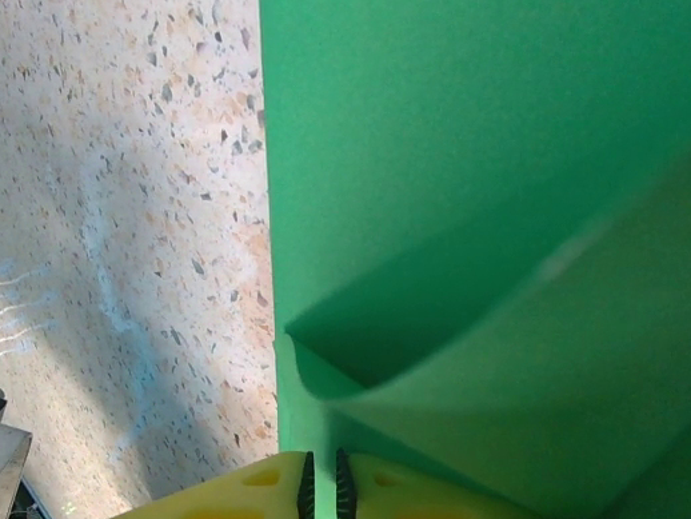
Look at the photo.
Please tell me the depth of the paper at (452, 132) as seen from the camera. Answer in a sentence.
Its depth is about 0.06 metres.

ok so the point at (11, 474) and the point at (99, 186), which one is further away from the camera in this shot
Tell me briefly.
the point at (99, 186)

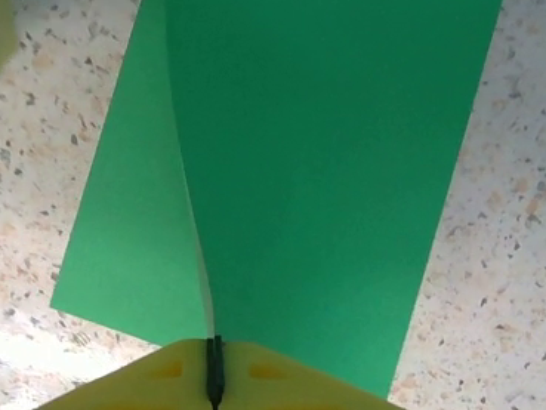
Please tell me the depth of the point at (419, 367) as seen from the camera. Answer in a sentence.
Its depth is about 0.18 metres.

ok so the point at (73, 3) and the point at (236, 404), which one is further away from the camera in this shot
Tell me briefly.
the point at (73, 3)

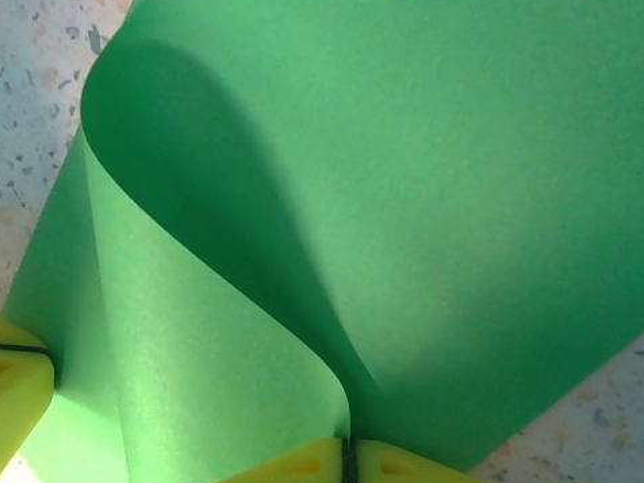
Please tell me the depth of the point at (317, 167) as seen from the camera. Answer in a sentence.
Its depth is about 0.08 metres.

ok so the point at (84, 199) and the paper at (449, 142), which one is further away from the camera in this shot
Tell me briefly.
the point at (84, 199)

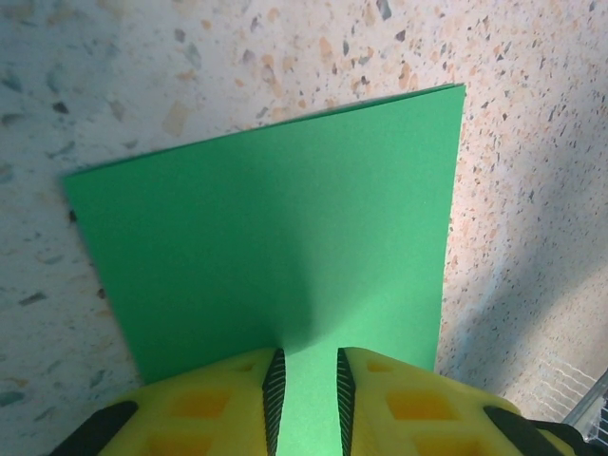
Please tell me the depth of the paper at (276, 218) as seen from the camera. Answer in a sentence.
Its depth is about 0.08 metres.

ok so the point at (303, 219) and the point at (502, 362), which one is further away from the camera in this shot
Tell me briefly.
the point at (502, 362)

